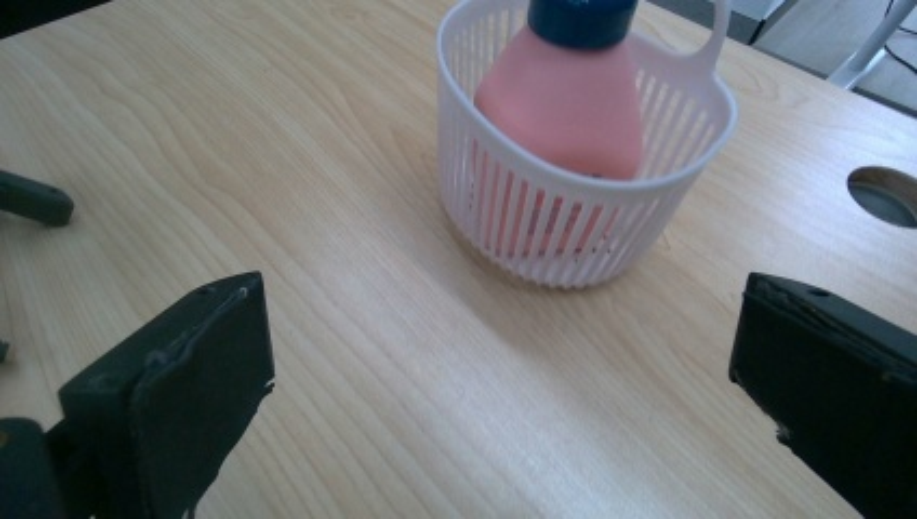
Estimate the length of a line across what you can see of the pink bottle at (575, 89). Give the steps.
True span ≈ 6.4 cm
Edge pixels: (479, 89), (634, 89)
Span in the image = 634 - 479 = 155 px
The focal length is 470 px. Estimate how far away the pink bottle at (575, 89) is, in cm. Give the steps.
Distance from the camera = focal length · true span / span in the image = 470 · 6.4 / 155 = 19.4 cm
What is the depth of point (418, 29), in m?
0.381
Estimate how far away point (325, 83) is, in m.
0.341
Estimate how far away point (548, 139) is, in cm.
18.5
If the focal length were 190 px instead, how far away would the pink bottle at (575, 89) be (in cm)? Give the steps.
Distance from the camera = focal length · true span / span in the image = 190 · 6.4 / 155 = 7.8 cm
